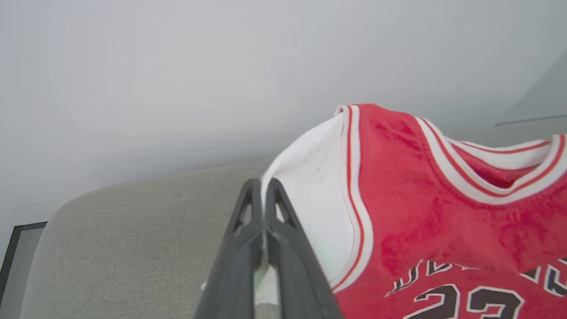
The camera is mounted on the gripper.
Input: What's the depth of point (209, 228) in this frame? I need it in m.
Output: 0.392
Input: What's the depth of point (78, 153) in this frame? I need it in m.
Output: 0.497
Input: What's the depth of point (561, 44) in this frame? I need it in m.
Output: 0.483
Input: What's the depth of point (136, 49) in this frame? I need it in m.
Output: 0.347
Input: What's the depth of point (179, 248) in this frame? I need it in m.
Output: 0.376
Input: What's the depth of point (2, 281) in this frame? I need it in m.
Output: 0.631
Input: What is the distance between the camera and point (204, 82)? I need it in m.
Output: 0.411
